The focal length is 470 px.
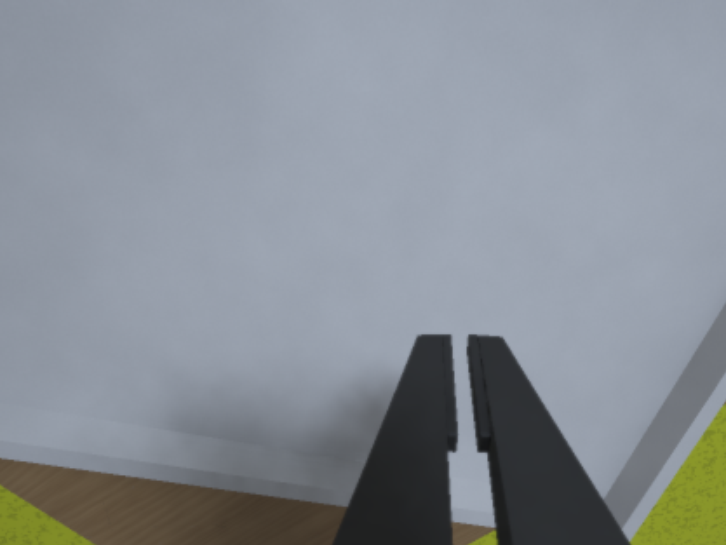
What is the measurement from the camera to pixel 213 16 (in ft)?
0.46

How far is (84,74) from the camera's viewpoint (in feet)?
0.48

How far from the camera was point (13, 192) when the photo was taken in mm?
157

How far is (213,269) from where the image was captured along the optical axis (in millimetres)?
165

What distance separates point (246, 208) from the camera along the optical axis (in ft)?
0.52

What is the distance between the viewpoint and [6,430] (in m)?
0.17

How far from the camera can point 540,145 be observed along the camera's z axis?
0.15 m

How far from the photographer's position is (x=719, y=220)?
156 millimetres

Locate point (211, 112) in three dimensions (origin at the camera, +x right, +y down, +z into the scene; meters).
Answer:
(-0.042, -0.045, 0.148)

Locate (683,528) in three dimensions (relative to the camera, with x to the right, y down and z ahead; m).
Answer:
(0.167, 0.133, 0.216)

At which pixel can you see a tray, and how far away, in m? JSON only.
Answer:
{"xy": [369, 162], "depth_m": 0.152}
